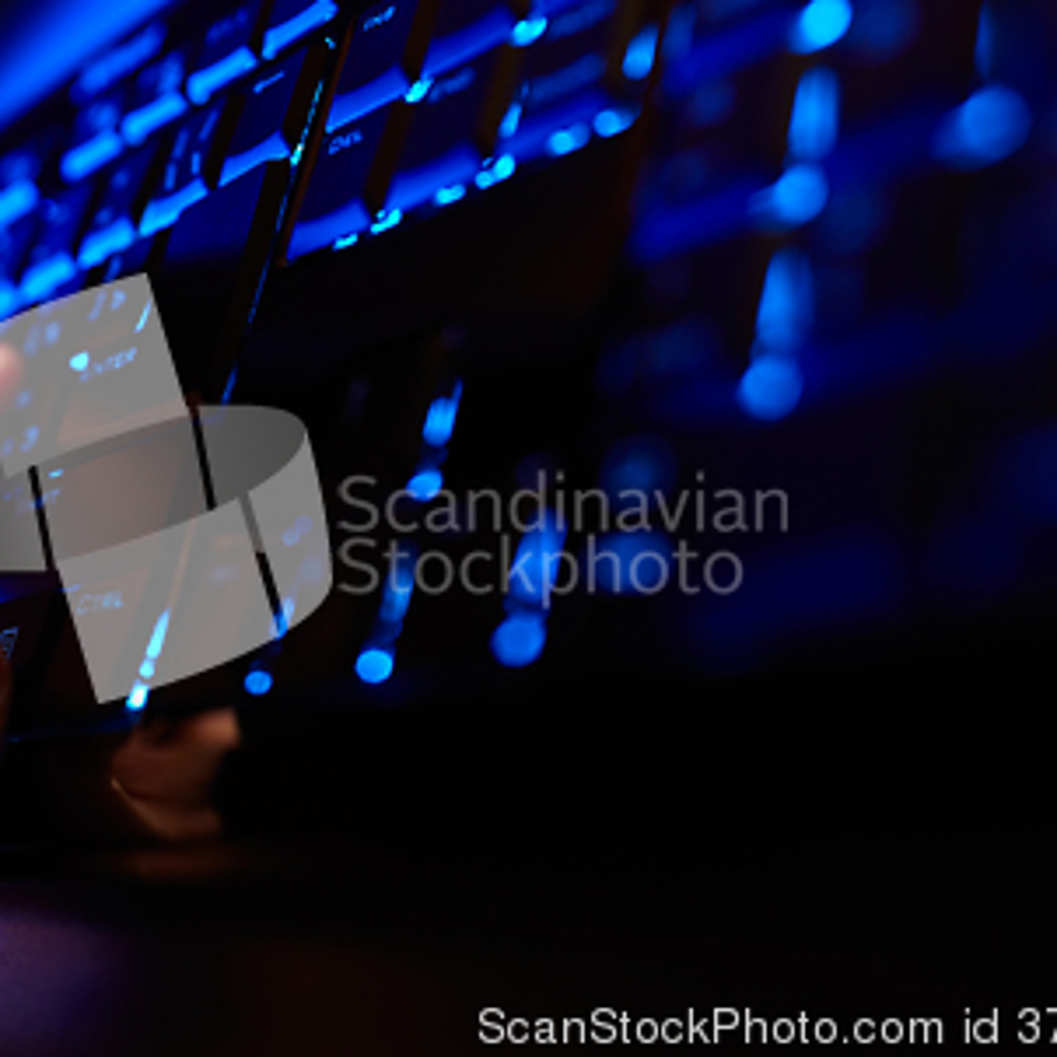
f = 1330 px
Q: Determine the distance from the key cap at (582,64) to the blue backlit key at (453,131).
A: 1.1 cm.
